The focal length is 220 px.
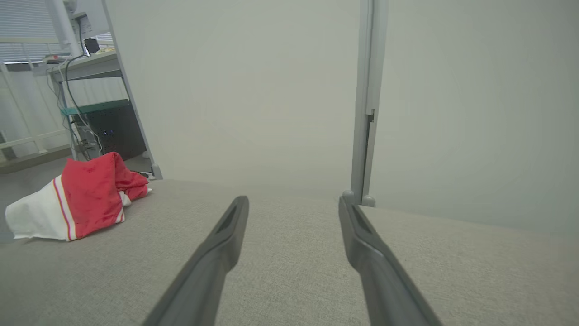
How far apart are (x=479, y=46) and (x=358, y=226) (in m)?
0.600

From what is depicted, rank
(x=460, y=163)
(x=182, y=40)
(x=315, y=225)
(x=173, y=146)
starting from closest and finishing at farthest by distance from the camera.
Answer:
1. (x=315, y=225)
2. (x=460, y=163)
3. (x=182, y=40)
4. (x=173, y=146)

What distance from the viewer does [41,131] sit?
2269 mm

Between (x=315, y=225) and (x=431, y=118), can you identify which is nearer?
(x=315, y=225)

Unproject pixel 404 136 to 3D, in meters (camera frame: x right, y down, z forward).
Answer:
(0.305, -0.118, 0.588)

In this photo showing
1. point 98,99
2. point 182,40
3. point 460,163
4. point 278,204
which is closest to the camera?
point 278,204

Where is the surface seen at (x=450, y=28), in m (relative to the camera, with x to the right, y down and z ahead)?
(0.343, -0.325, 0.461)

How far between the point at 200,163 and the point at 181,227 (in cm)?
65.9

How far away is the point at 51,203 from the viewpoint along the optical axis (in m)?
0.374

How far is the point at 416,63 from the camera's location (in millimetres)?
513

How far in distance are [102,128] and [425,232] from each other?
2.365 meters

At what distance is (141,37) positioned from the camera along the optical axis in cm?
82.9

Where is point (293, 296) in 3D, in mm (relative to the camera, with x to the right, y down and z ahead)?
(5, 126, 241)

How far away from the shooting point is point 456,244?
12.29 inches

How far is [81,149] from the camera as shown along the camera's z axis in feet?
6.012

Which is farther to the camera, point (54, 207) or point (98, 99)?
point (98, 99)

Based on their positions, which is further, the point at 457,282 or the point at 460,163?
the point at 460,163

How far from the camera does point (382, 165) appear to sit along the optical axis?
2.116 feet

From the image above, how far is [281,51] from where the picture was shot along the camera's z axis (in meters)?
0.647

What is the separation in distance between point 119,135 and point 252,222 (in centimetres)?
221.8

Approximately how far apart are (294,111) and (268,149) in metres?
0.174

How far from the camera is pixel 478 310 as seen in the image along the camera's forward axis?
0.215 meters

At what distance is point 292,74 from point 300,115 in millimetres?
121
